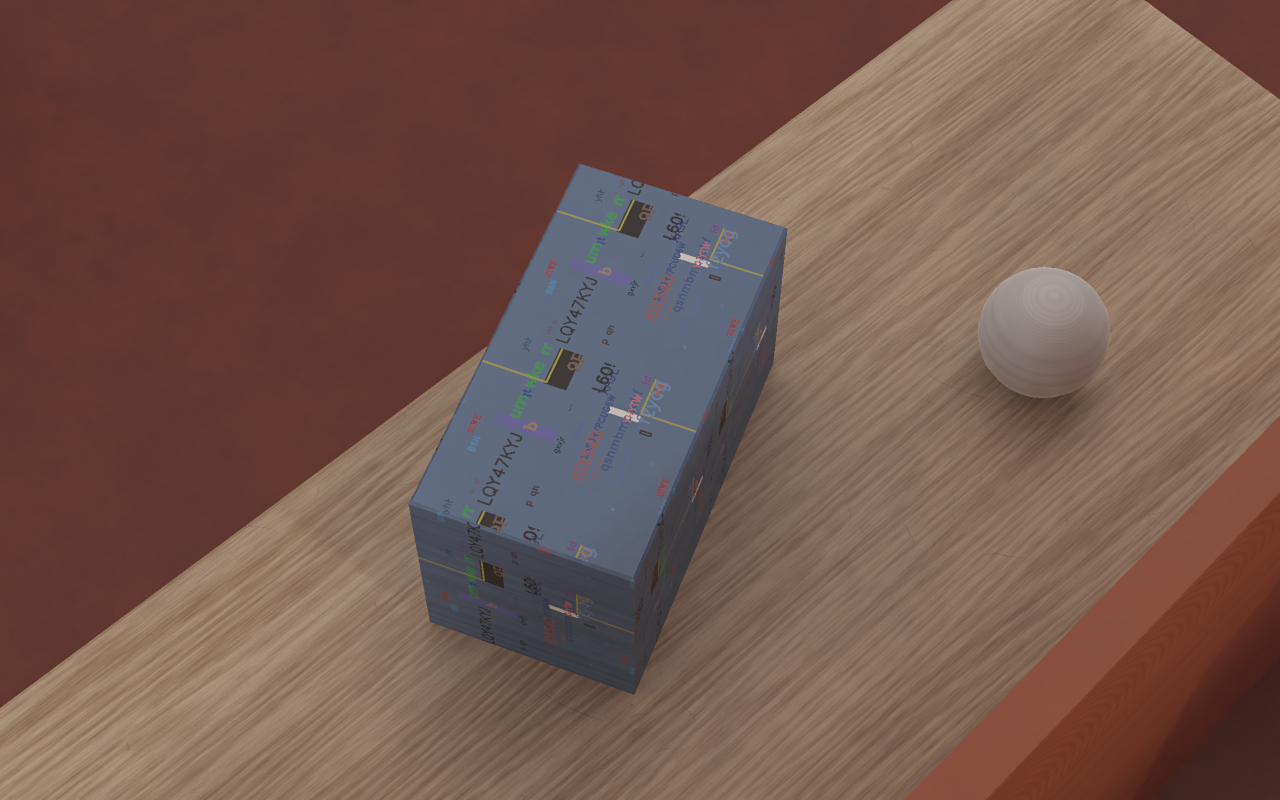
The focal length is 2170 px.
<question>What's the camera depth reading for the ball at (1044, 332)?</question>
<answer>644 mm</answer>
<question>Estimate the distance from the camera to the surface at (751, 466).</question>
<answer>662 mm</answer>
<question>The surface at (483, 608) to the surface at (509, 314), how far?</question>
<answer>83 mm</answer>
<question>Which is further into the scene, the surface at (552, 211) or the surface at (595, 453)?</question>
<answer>The surface at (552, 211)</answer>
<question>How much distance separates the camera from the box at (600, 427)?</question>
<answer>584 mm</answer>
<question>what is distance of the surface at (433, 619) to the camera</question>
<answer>631 mm</answer>
